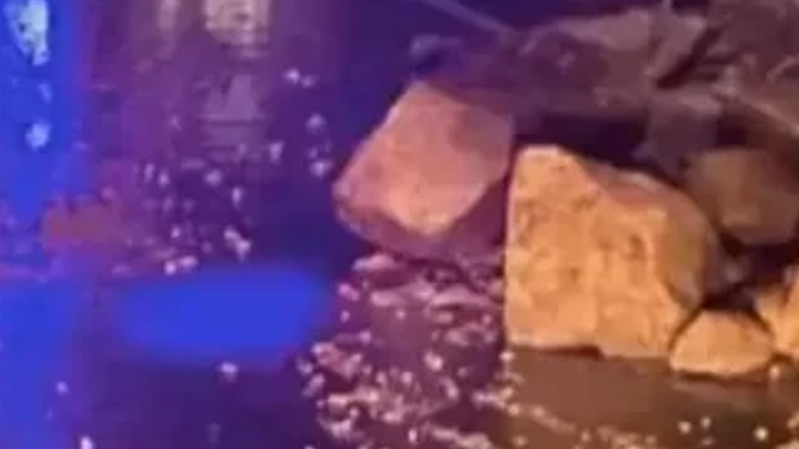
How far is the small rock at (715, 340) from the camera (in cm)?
931.2
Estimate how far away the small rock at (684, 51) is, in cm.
1241.4
